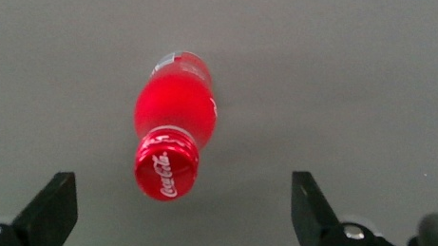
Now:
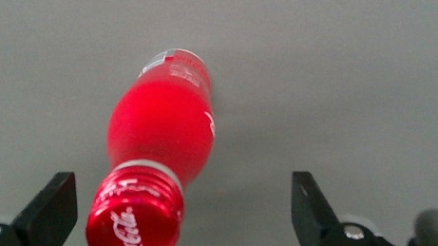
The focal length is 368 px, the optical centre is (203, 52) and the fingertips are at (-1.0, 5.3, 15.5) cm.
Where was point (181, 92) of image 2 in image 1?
[191, 83]
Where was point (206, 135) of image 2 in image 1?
[212, 115]
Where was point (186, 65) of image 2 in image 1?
[192, 63]
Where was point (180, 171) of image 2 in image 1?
[195, 136]
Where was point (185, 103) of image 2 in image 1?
[195, 91]
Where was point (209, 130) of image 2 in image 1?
[213, 112]
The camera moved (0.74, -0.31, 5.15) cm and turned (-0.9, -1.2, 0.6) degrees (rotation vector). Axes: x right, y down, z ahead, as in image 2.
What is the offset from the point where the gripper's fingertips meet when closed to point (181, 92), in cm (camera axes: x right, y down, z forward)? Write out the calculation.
Same point in image 1: (191, 83)
Lens distortion: small
With the camera's turn undone = (191, 83) rotated by (0.9, 1.2, -0.6) degrees = (199, 77)
Disparity in x = 199 − 181 = 18 px
Pixels from centre = 199 − 203 = -4 px
Depth = (focal length × move right − pixels from centre × move ahead) / disparity = (368 × 0.74 − (-4) × 5.15) / 18 = (272.32 − (-20.6)) / 18 = 292.92 / 18 = 16.3 cm
Right of the camera = (x − centre x) × depth / focal length = (181 − 203) × 16.3 / 368 = -1.0 cm
Down from the camera = (y − centre y) × depth / focal length = (92 − 52) × 16.3 / 368 = 1.8 cm
Offset = (right, down, depth) − fingertips = (-1.0, 1.8, 16.3) − (-1.0, 5.3, 15.5) = (0.0, -3.5, 0.8) cm
Between the fingers? no
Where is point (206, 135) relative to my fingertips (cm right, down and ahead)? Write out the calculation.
Same point in image 1: (212, 115)
Lens distortion: small
With the camera's turn undone = (212, 115) rotated by (0.9, 1.2, -0.6) degrees = (220, 109)
Disparity in y = 109 − 135 = -26 px
Pixels from centre = 109 − 52 = 57 px
Depth = (focal length × move down − pixels from centre × move ahead) / disparity = (368 × (-0.31) − 57 × 5.15) / (-26) = (-114.08 − 293.55) / (-26) = -407.63 / (-26) = 15.7 cm
Right of the camera = (x − centre x) × depth / focal length = (206 − 203) × 15.7 / 368 = 0.1 cm
Down from the camera = (y − centre y) × depth / focal length = (135 − 52) × 15.7 / 368 = 3.5 cm
Offset = (right, down, depth) − fingertips = (0.1, 3.5, 15.7) − (-1.0, 5.3, 15.5) = (1.1, -1.8, 0.2) cm
Between the fingers? maybe
